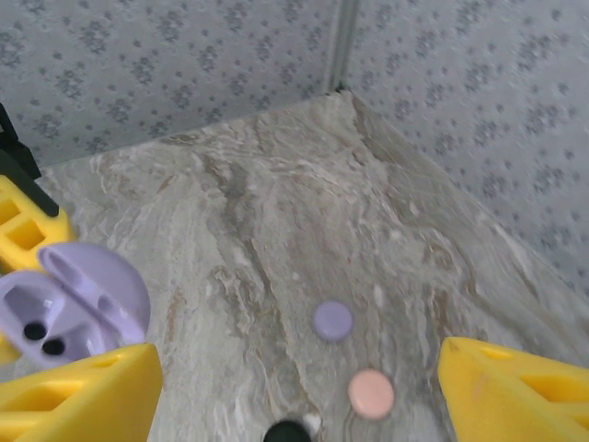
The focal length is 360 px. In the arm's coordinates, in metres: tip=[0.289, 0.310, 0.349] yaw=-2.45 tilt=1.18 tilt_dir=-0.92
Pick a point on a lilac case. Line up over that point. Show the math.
Lilac case: pixel (85, 310)
Where the gripper would land: below the image
Error right in the image ≈ -0.069 m
Error up in the image ≈ 0.020 m
Image right, in the arm's axes = (cos(yaw), sin(yaw)) = (cos(-2.45), sin(-2.45)) = (-0.770, -0.638)
Image up, in the arm's axes = (-sin(yaw), cos(yaw)) = (0.638, -0.770)
Move = error right × image right + error up × image up = -0.069 × (-0.770, -0.638) + 0.020 × (0.638, -0.770) = (0.066, 0.029) m
Target = tip + move = (0.289, 0.310) + (0.066, 0.029) = (0.355, 0.339) m
Length of the move = √(0.066² + 0.029²) = 0.072 m
Lined up already (within 0.02 m)? 0.072 ≥ 0.02, so no
